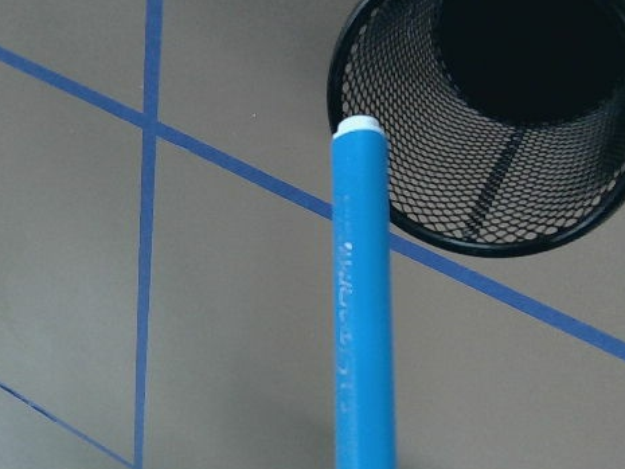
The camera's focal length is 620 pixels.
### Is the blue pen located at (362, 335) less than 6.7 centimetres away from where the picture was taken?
No.

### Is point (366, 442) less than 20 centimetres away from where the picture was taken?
Yes.

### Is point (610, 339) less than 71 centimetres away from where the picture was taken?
Yes.

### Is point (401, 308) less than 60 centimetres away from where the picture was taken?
Yes.

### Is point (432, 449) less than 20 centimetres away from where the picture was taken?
No.

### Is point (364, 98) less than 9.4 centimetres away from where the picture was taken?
No.

